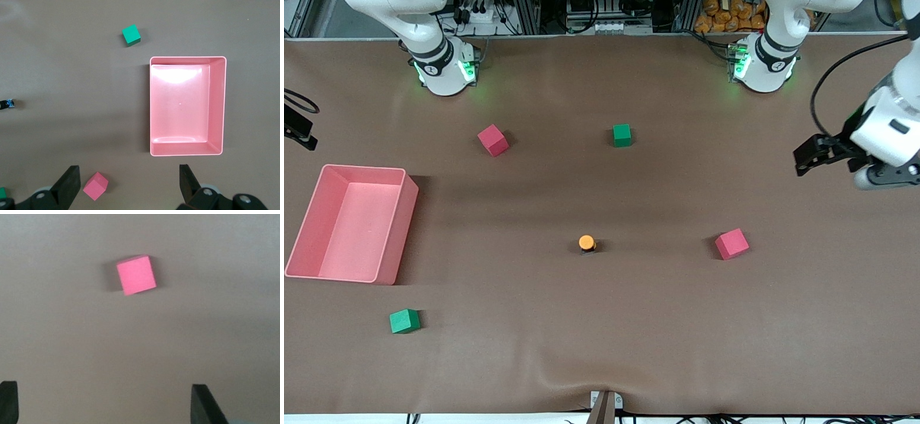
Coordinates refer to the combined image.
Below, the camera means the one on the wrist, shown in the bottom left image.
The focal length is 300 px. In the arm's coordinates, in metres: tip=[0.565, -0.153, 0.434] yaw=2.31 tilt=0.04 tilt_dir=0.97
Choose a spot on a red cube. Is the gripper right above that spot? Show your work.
Red cube: pixel (136, 274)
Spot straight below the gripper: (116, 291)
Error right in the image ≈ 0.039 m
Error up in the image ≈ 0.038 m
Image right, in the arm's axes = (cos(yaw), sin(yaw)) = (cos(2.31), sin(2.31)) = (-0.674, 0.739)
Image up, in the arm's axes = (-sin(yaw), cos(yaw)) = (-0.739, -0.674)
Move = error right · image right + error up · image up = 0.039 · (-0.674, 0.739) + 0.038 · (-0.739, -0.674) = (-0.054, 0.003) m
Goal = tip + move = (0.565, -0.153) + (-0.054, 0.003) = (0.511, -0.150) m
Distance to move = √((-0.054)² + 0.003²) = 0.054 m
Lined up (within 0.02 m)? 0.054 ≥ 0.02, so no
